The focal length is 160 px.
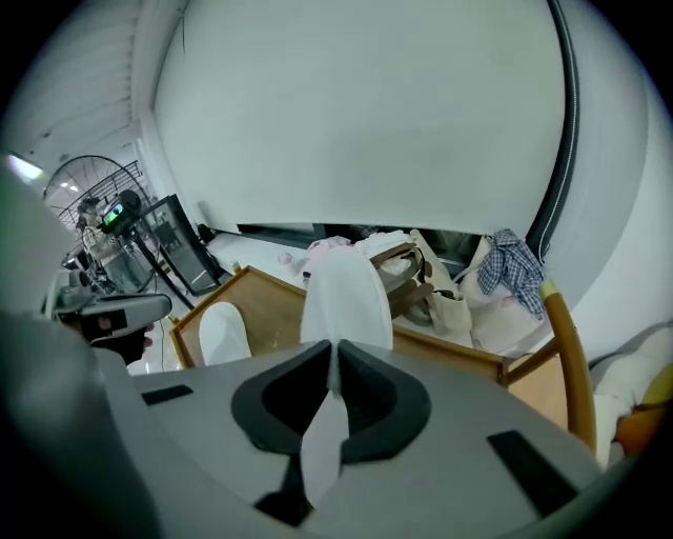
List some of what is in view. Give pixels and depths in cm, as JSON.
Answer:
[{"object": "tray", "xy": [268, 306], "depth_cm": 32.9}]

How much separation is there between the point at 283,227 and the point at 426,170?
1.072 meters

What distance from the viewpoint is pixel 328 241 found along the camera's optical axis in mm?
736

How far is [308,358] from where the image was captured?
0.264 feet

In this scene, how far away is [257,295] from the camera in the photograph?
1.181 ft

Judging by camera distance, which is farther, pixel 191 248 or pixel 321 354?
pixel 191 248

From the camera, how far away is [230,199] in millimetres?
902

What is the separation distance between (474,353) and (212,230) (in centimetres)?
226.3

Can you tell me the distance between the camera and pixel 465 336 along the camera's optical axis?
41.0 cm

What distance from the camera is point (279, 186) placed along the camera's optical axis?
671 millimetres

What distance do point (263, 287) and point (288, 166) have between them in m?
0.508

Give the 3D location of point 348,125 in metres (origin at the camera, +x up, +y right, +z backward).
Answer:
(0.430, 0.034, -0.397)

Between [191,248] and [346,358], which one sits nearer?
[346,358]

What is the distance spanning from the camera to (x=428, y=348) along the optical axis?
0.210m

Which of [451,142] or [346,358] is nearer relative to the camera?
[346,358]

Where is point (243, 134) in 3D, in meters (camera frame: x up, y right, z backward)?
(0.605, -0.434, -0.545)

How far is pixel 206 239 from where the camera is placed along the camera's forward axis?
59.87 inches

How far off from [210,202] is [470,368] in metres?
1.752
